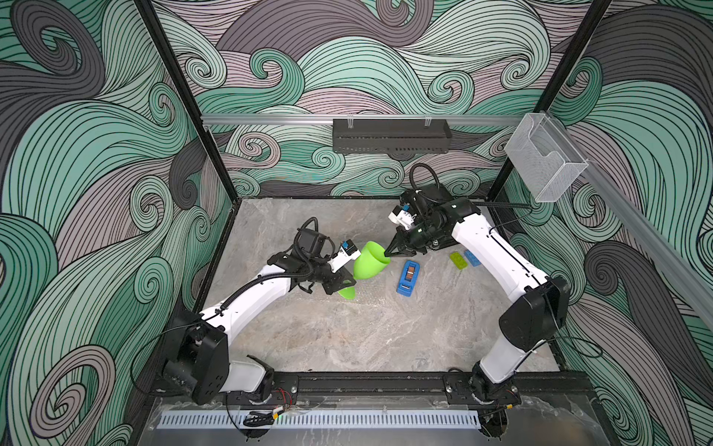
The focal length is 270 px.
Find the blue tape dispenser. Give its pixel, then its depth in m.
(409, 276), 0.939 m
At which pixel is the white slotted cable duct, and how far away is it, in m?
(430, 419), 0.710 m
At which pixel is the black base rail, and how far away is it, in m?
(275, 385), 0.751 m
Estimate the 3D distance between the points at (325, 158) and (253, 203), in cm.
39.7
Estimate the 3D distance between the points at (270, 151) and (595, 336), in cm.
122.8
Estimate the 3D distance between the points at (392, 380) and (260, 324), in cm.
44.2
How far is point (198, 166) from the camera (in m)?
1.004
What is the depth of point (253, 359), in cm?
66.3
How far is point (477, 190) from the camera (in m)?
1.257
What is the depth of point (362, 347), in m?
0.824
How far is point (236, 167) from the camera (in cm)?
116.1
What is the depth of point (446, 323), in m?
0.872
